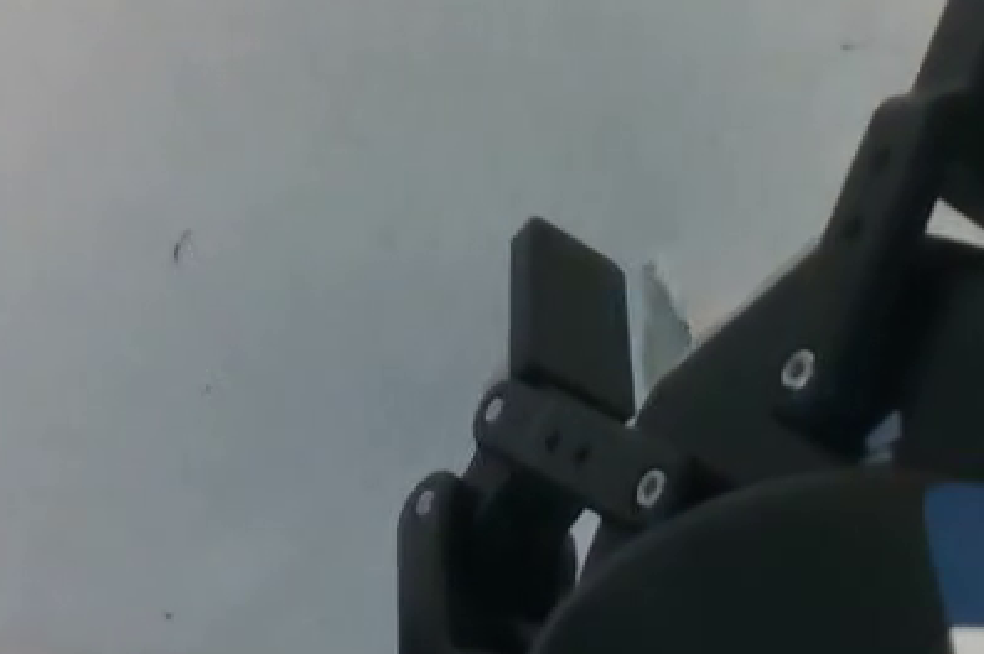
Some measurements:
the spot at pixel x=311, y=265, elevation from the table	0.0 centimeters
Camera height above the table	36.9 centimeters
